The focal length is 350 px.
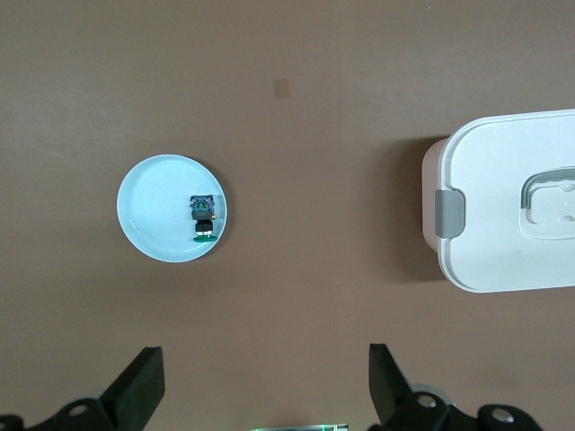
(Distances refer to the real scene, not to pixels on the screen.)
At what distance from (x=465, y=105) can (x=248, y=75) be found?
0.363 m

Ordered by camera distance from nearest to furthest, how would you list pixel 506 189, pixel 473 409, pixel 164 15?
pixel 506 189, pixel 164 15, pixel 473 409

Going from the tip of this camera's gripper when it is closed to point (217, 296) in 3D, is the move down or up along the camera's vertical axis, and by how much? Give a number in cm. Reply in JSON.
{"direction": "down", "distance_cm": 7.9}

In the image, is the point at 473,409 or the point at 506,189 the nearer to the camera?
the point at 506,189

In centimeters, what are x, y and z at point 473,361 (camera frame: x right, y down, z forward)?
(35.3, 27.4, 66.5)

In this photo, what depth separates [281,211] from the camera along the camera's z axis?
60.7cm

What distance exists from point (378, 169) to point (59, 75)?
0.547 metres

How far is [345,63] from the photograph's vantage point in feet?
1.842

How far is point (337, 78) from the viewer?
566mm

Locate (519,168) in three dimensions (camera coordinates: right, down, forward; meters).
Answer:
(0.293, -0.065, 0.441)

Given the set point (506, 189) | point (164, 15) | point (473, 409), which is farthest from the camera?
point (473, 409)

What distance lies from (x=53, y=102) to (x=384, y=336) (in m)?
0.706

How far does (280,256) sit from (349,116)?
26.7 centimetres

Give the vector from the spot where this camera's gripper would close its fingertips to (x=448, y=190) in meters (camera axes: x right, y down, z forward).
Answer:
(0.215, -0.099, 0.283)

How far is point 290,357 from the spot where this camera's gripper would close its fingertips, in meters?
0.535

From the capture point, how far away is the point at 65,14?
0.544 meters

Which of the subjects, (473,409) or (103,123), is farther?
(473,409)

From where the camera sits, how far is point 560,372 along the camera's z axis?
671 millimetres

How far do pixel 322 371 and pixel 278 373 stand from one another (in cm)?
8.6

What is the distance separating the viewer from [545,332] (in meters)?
0.655

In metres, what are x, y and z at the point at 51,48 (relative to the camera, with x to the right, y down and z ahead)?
(-0.382, -0.275, 0.553)

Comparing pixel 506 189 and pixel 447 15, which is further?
pixel 447 15

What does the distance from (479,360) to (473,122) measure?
1.555 ft

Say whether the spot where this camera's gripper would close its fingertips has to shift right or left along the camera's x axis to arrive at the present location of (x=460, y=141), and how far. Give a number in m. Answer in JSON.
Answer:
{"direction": "right", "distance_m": 0.225}

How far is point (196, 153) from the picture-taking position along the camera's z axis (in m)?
0.587

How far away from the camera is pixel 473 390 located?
2.220 feet

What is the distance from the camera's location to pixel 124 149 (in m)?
0.584
